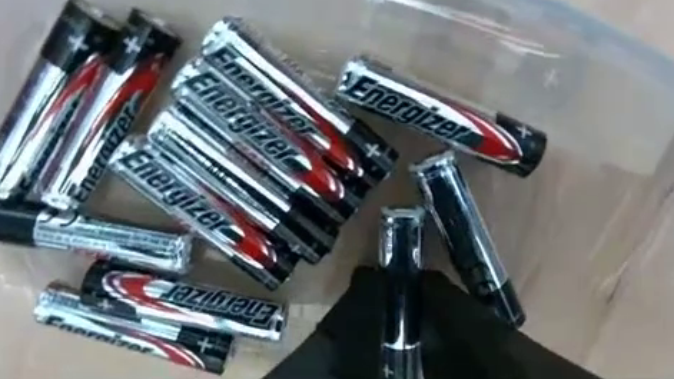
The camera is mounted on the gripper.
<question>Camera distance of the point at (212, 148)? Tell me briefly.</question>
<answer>Estimated at 110 mm.</answer>
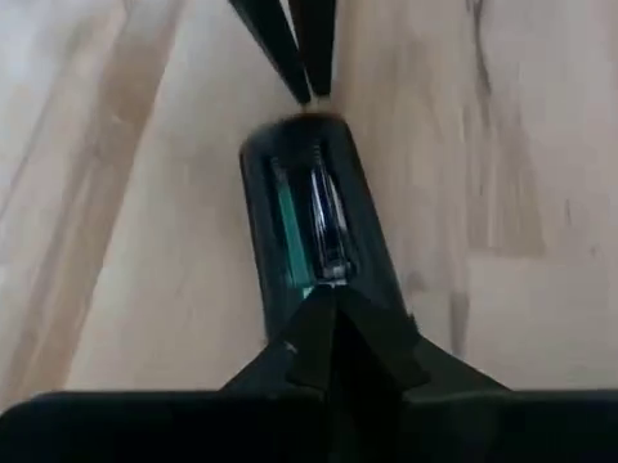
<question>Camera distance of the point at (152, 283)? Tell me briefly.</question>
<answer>Estimated at 149 mm.</answer>
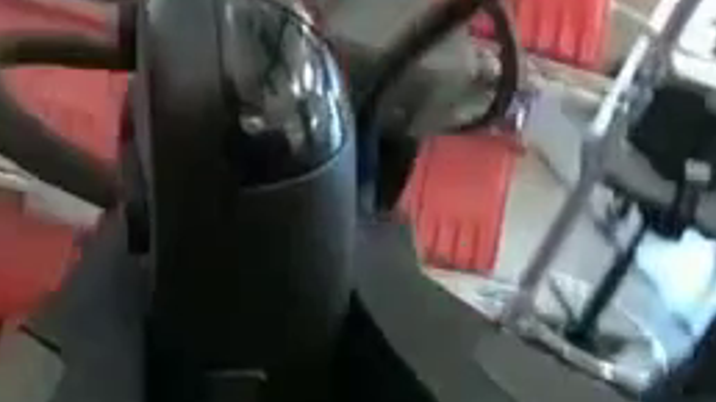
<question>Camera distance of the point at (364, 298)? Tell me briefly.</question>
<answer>Estimated at 87 mm.</answer>
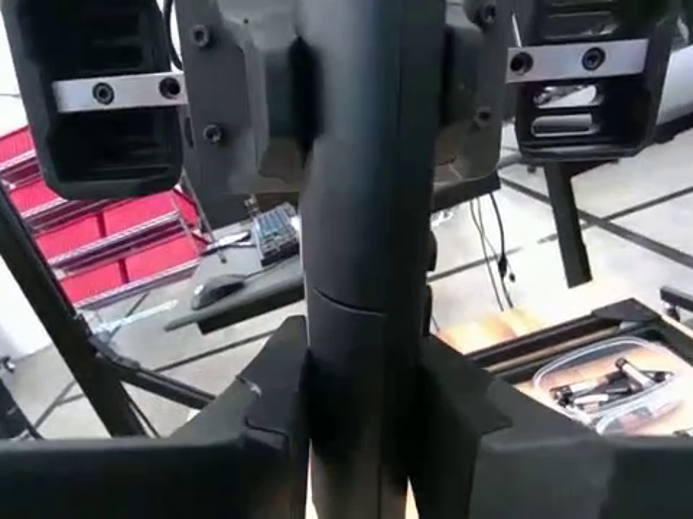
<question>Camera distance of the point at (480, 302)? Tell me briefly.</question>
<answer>Estimated at 2344 mm.</answer>
